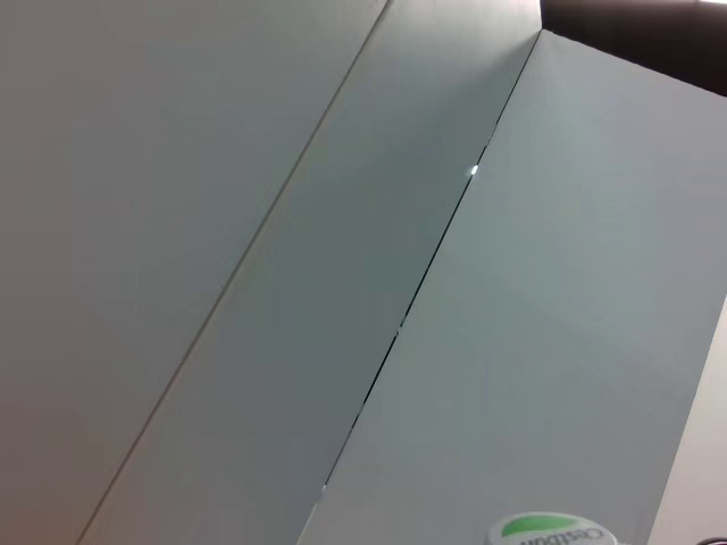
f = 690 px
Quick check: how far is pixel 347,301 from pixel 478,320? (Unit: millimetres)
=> 242 millimetres.
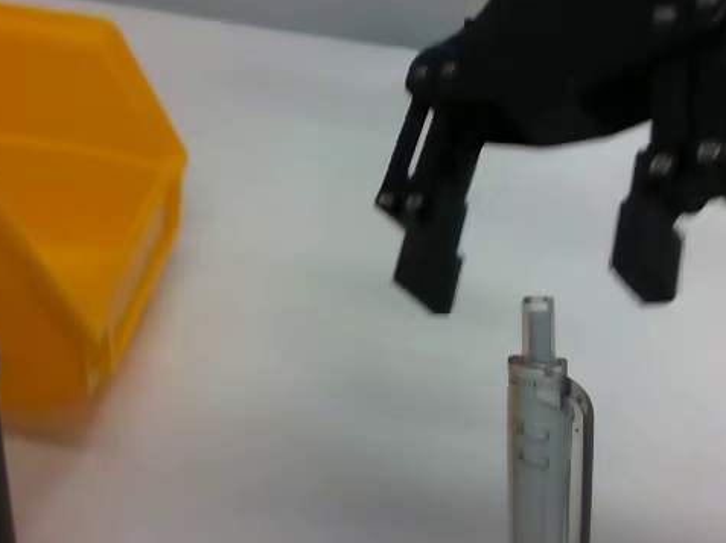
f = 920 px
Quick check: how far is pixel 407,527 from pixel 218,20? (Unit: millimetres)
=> 492 millimetres.
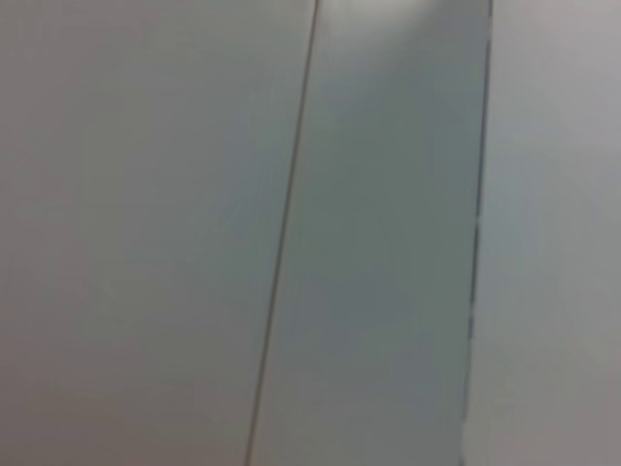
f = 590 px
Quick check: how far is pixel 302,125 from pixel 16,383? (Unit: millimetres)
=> 359 millimetres.
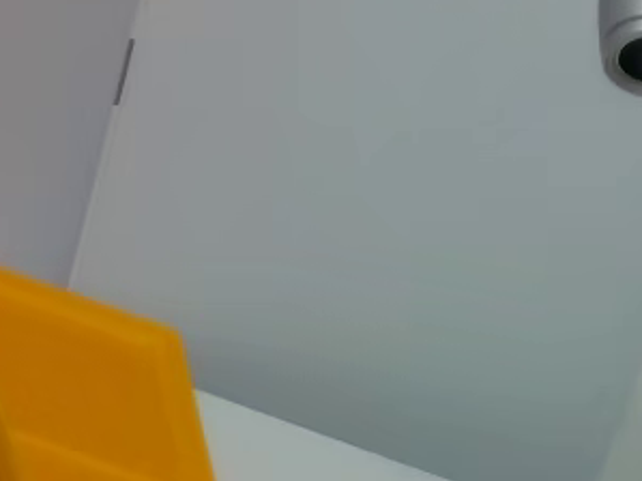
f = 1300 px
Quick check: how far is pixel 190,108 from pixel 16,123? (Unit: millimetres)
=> 148 millimetres.
